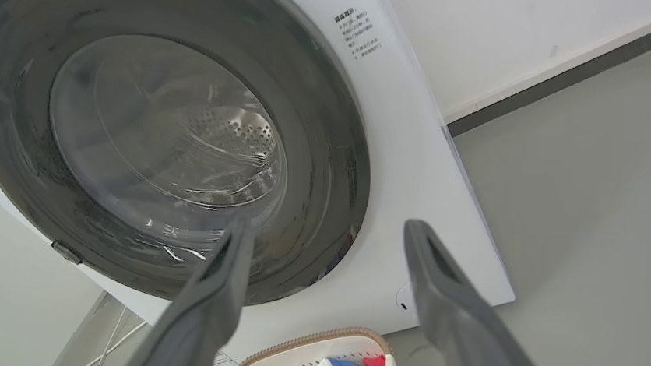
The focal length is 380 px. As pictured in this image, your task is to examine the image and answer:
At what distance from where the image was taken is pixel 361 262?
0.559 metres

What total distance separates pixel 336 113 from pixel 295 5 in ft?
0.346

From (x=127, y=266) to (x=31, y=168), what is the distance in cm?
18.4

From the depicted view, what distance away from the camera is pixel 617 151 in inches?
29.58

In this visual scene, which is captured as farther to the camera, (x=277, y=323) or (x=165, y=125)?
(x=277, y=323)

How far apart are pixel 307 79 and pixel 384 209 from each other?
209 mm

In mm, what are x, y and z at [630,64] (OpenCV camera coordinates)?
(729, -285, 926)

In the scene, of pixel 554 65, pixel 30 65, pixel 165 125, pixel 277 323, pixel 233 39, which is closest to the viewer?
pixel 233 39

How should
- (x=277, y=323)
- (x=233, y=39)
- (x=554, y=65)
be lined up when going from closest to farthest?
(x=233, y=39) → (x=277, y=323) → (x=554, y=65)

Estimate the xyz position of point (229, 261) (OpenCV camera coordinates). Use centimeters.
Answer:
(-2.4, 2.0, 9.4)

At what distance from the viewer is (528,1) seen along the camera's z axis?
2.901 ft

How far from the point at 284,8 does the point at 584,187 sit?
2.204 feet

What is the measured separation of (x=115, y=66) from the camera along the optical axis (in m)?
0.438

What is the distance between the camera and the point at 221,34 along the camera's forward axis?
14.46 inches

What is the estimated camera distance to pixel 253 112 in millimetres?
479

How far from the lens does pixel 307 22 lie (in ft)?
1.191

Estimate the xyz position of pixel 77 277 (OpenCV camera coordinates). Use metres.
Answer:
(-0.878, 0.334, 1.313)

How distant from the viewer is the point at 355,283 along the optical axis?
58.6cm

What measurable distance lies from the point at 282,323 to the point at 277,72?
449 millimetres

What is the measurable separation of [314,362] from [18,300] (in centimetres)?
107.2

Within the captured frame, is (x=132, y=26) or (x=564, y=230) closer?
(x=132, y=26)

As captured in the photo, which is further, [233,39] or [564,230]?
[564,230]

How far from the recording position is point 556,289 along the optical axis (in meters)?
0.602
